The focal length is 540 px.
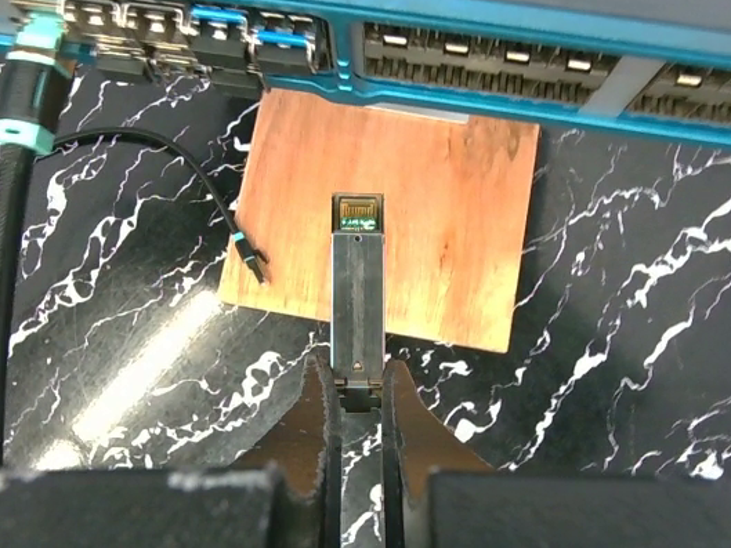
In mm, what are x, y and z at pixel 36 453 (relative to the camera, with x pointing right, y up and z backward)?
(-247, -135, -398)

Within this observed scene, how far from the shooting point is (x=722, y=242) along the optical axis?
0.433m

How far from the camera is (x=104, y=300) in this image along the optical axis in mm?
418

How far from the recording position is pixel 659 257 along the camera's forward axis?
430mm

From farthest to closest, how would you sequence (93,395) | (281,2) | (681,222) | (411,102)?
(681,222)
(93,395)
(411,102)
(281,2)

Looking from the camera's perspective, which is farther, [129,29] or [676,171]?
[676,171]

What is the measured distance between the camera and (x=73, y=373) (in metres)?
0.408

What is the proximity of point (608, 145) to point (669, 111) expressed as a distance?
0.335 m

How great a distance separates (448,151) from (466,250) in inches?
3.16

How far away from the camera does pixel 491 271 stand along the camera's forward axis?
41.3 centimetres

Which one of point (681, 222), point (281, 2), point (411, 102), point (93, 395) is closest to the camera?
point (281, 2)

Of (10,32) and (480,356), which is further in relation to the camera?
(480,356)

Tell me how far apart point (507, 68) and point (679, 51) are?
36 mm

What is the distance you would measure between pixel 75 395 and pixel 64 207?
0.485ft

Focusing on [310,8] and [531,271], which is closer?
[310,8]

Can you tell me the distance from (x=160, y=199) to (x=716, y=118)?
0.387 meters

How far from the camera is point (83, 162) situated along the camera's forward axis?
437 millimetres

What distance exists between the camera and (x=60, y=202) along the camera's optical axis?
0.431 meters

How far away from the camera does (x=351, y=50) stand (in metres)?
0.134

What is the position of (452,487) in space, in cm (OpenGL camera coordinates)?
(0.7, -1.7, -4.1)

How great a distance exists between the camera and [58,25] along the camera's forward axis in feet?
0.453

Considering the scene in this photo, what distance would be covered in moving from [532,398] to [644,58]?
0.331 m

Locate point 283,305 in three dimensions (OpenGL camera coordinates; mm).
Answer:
(-61, -24, -407)
